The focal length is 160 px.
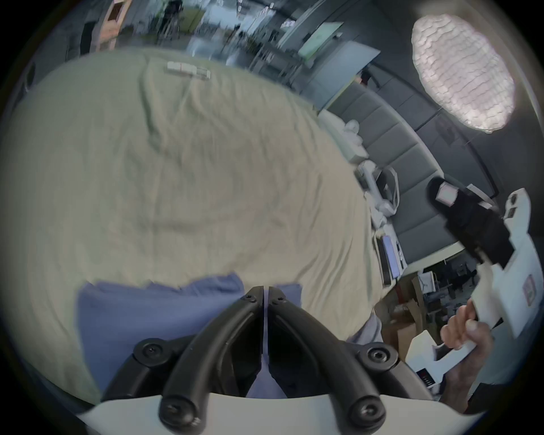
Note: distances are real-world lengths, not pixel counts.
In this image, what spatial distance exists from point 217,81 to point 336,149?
0.498m

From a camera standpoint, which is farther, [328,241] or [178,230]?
[328,241]

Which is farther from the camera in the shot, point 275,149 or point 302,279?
point 275,149

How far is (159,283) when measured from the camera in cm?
11.0

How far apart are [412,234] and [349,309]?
582 millimetres

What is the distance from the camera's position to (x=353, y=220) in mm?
356

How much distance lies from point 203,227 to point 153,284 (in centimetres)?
7.7

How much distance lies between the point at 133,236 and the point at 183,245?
0.052 meters

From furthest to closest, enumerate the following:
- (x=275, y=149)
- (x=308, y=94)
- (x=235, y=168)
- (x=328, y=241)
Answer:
1. (x=308, y=94)
2. (x=275, y=149)
3. (x=328, y=241)
4. (x=235, y=168)

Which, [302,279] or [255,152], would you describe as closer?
[302,279]

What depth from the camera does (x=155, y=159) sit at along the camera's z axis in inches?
6.14

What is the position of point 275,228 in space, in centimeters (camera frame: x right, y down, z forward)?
(0.5, 1.3, 21.5)

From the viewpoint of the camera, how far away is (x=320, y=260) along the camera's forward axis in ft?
0.758

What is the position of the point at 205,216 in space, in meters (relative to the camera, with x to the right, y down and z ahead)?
(-0.072, -0.002, 0.166)

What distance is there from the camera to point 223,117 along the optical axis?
0.268 m

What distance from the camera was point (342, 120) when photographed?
2.754ft

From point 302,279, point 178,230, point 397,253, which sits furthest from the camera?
point 397,253

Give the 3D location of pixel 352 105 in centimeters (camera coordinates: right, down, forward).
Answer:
(50.3, -71.0, 77.0)

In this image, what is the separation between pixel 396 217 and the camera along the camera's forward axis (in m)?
0.600

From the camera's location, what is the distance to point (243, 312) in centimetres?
7.4

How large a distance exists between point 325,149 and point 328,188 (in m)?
0.212

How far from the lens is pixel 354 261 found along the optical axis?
0.283m

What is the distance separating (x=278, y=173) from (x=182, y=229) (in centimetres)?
18.8
